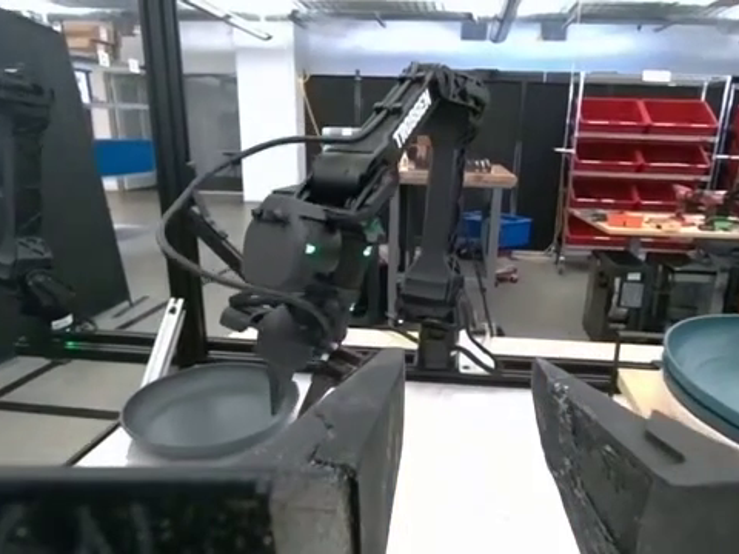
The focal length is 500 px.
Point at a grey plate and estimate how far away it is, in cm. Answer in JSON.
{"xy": [197, 416], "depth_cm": 59.2}
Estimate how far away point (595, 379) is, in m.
0.697
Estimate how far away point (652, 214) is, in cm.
303.5
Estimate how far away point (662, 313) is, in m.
2.760
